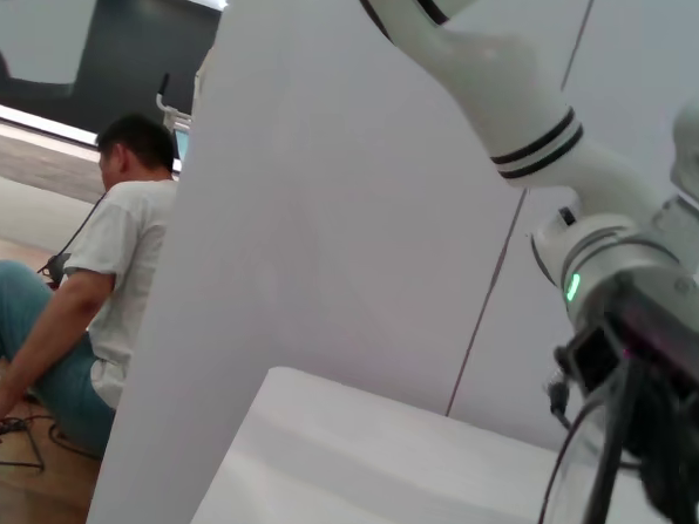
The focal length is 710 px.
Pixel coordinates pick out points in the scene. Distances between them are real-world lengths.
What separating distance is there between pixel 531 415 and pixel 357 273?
244mm

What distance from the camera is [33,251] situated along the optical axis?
2.244 metres

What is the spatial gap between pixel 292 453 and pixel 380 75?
401mm

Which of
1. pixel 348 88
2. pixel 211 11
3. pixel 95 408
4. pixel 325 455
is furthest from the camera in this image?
pixel 211 11

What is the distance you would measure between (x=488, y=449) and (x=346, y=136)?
0.348 m

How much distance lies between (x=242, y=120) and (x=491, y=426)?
1.397 feet

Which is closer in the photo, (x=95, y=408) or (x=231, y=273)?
(x=231, y=273)

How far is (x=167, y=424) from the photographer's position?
2.603 ft

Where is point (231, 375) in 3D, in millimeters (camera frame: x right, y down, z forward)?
(-129, 125, 782)

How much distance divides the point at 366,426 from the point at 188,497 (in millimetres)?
277

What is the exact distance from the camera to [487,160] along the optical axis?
742 mm

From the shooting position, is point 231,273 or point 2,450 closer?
point 231,273

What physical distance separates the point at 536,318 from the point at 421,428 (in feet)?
0.596

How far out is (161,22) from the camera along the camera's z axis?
3.105 m

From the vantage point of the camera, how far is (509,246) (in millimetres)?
753

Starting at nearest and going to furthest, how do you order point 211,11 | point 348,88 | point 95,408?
point 348,88, point 95,408, point 211,11

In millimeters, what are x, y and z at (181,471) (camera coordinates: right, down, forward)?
(-188, 234, 798)

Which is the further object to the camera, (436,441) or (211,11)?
(211,11)

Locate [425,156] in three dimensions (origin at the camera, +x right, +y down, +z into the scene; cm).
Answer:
(8.0, -11.1, 74.5)

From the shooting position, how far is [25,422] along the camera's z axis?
64.65 inches

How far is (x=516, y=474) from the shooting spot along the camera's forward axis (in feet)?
2.152

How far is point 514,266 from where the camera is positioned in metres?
0.757

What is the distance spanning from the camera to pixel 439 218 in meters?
0.752
